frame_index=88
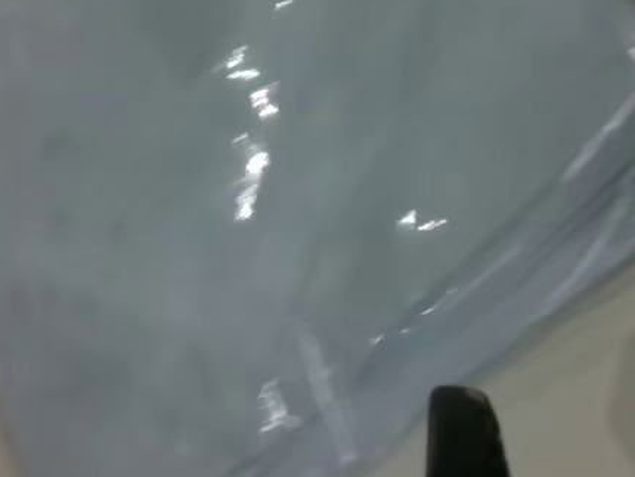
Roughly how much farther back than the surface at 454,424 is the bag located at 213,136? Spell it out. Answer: five inches
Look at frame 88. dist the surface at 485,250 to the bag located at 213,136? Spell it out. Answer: three inches
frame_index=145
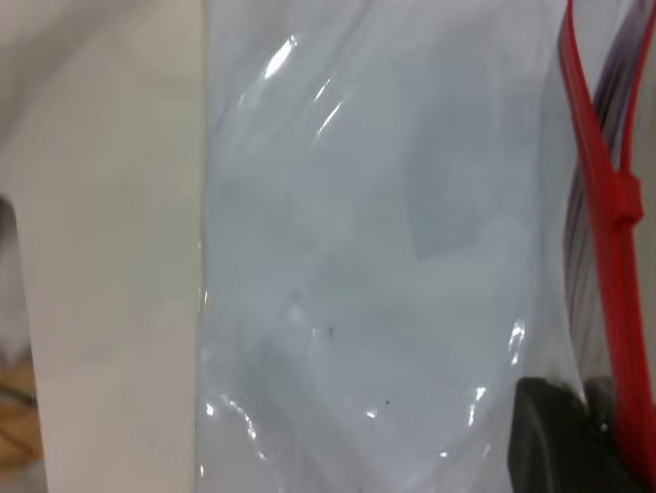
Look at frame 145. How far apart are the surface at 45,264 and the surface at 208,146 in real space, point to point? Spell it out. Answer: six inches
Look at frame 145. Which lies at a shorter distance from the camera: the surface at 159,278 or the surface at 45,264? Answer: the surface at 159,278
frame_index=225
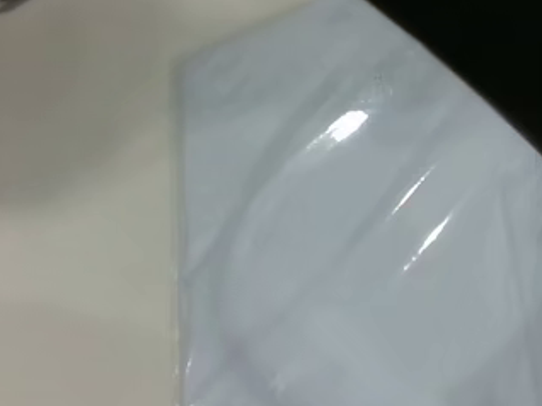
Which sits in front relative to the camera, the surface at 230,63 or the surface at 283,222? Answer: the surface at 283,222
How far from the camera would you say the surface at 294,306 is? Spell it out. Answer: twelve inches
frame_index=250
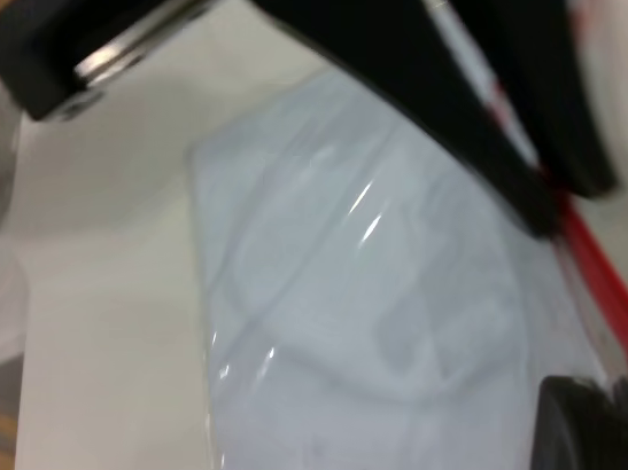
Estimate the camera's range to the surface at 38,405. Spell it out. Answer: fourteen inches
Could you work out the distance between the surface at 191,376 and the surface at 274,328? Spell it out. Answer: two inches
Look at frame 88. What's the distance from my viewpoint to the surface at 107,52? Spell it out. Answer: ten inches
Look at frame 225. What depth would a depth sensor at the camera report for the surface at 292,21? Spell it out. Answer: fifteen inches
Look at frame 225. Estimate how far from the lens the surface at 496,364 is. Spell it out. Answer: eleven inches
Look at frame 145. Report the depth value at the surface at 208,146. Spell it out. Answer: thirteen inches
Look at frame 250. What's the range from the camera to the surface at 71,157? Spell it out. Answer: eighteen inches
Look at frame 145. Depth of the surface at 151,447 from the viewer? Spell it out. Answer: eleven inches
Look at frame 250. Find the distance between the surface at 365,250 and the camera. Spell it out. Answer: twelve inches
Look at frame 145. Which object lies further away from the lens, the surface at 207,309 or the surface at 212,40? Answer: the surface at 212,40
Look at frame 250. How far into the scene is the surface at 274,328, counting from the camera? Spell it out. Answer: twelve inches
